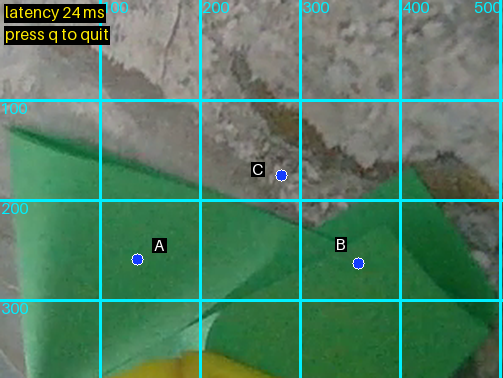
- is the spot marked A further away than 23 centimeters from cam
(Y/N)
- N.
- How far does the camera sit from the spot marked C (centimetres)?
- Estimated at 7.8 centimeters.
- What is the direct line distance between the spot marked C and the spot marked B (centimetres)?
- My estimate is 1.3 centimeters.
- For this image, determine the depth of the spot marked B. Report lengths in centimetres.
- Close to 7.2 centimeters.
